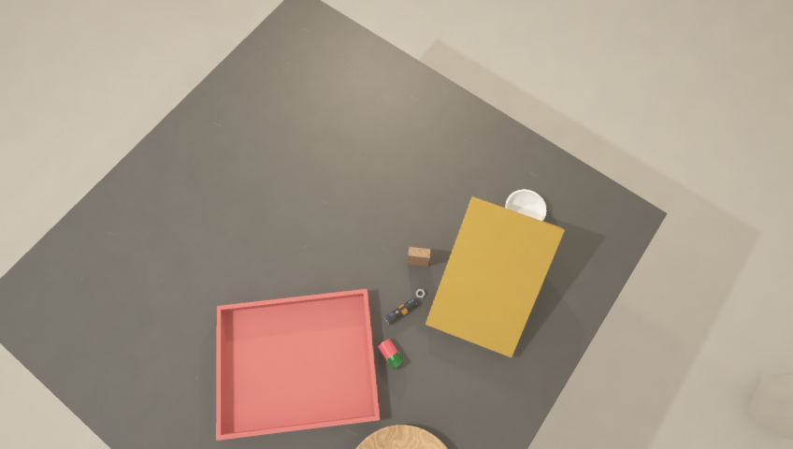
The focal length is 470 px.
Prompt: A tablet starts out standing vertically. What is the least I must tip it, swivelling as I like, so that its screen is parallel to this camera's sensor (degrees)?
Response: ~72°.

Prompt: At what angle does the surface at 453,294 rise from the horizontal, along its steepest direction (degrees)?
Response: ~29°.

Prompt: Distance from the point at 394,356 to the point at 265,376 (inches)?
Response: ~9.5 in.

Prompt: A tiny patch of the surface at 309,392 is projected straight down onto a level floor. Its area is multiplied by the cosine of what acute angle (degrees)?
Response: ~0°.

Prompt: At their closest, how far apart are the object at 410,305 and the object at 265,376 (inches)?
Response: ~1.0 in.

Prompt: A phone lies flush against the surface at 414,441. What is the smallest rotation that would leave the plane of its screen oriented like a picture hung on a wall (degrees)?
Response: ~59°.

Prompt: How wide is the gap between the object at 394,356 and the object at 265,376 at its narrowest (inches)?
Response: ~0.4 in.

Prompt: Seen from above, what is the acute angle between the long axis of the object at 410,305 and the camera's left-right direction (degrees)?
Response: ~33°.

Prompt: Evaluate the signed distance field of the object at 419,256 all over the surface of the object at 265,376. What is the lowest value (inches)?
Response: ~3.7 in.

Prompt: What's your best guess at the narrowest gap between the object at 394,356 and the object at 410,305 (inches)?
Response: ~1.0 in.

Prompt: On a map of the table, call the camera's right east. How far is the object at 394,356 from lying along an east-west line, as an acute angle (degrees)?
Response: ~55°.

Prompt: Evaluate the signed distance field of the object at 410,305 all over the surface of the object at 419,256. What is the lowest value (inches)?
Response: ~2.7 in.

